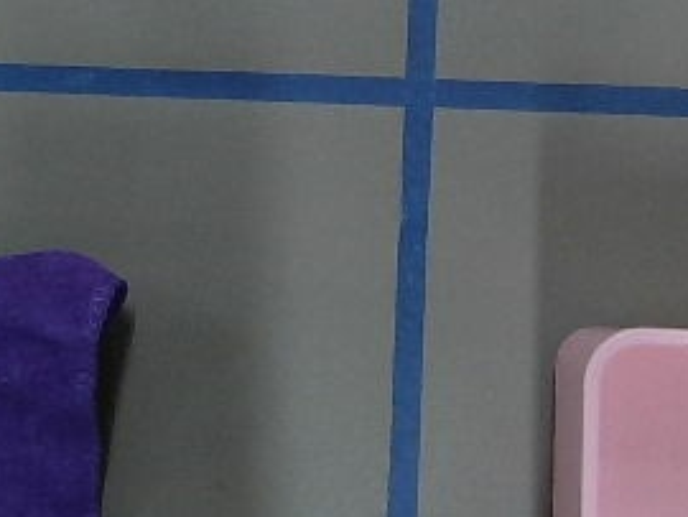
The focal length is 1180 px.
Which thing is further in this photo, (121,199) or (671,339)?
(121,199)

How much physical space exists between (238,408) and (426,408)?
65 millimetres

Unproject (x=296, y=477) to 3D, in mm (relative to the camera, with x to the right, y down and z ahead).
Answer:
(-17, 75, 418)

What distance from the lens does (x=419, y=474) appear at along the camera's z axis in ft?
1.367

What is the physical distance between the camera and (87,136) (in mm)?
415

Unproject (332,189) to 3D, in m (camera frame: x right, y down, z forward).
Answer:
(-0.004, -0.024, 0.414)

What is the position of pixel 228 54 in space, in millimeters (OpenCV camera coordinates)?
(-41, -72, 413)

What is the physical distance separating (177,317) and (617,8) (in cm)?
18.8

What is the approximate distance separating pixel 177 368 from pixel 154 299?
0.025m

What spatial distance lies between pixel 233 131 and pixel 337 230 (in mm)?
51

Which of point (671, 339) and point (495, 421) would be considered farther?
point (495, 421)

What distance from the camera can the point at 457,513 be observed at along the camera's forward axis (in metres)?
0.417

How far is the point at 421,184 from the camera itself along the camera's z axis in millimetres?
413

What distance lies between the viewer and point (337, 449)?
0.417 m

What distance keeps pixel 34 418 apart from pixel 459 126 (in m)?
0.176

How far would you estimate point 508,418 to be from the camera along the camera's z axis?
0.415m

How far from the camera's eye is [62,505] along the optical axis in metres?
0.410

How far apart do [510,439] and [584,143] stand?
0.104m

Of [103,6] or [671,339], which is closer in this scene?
[671,339]

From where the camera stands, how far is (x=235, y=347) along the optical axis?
417 millimetres

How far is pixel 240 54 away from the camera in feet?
1.353
